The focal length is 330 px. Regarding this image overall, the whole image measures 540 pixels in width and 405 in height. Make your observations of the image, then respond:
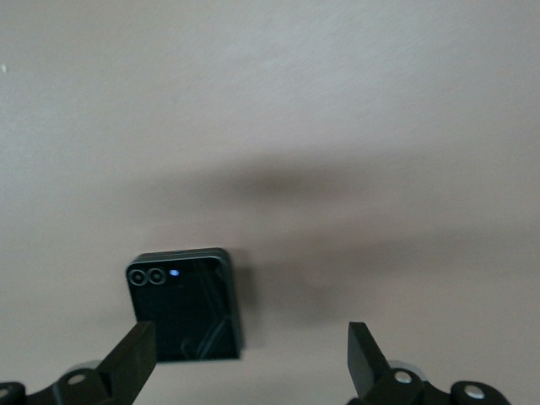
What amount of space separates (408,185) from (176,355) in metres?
0.201

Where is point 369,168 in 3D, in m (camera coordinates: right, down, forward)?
(0.062, -0.024, 0.209)

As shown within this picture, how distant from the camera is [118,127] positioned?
0.212m

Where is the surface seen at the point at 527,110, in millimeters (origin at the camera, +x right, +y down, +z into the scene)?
(152, -57, 193)

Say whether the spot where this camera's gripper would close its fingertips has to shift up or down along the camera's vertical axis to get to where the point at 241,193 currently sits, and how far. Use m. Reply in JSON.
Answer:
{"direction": "up", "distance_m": 0.071}

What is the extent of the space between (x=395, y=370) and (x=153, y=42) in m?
0.210

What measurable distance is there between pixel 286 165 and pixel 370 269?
0.093 meters

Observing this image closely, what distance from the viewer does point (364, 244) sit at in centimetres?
22.1

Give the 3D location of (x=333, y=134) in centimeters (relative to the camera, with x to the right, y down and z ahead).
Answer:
(3.8, -4.5, 20.5)

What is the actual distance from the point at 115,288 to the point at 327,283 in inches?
6.19

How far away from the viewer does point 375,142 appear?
20.4 centimetres

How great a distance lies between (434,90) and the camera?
194 mm

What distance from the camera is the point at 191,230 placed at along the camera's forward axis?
0.228 metres

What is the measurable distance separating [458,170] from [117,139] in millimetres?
220

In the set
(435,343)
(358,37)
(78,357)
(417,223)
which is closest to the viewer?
(358,37)

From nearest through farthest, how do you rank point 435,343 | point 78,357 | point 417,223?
point 417,223 → point 435,343 → point 78,357

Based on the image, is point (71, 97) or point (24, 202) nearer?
point (71, 97)

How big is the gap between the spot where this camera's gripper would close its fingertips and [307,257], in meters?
0.076

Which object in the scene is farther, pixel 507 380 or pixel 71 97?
pixel 507 380

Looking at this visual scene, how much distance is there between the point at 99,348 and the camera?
10.11 inches

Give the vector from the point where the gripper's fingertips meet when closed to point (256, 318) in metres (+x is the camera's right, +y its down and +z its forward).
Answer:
(-0.002, 0.021, 0.077)

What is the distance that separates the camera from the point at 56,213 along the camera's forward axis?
0.230 meters

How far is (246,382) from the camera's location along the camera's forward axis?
256 millimetres

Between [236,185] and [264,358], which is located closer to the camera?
[236,185]

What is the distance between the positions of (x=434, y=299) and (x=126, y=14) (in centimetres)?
27.1

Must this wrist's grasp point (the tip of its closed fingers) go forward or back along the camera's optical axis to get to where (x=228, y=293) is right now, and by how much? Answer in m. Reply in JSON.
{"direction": "forward", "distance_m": 0.058}

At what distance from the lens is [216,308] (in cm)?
22.5
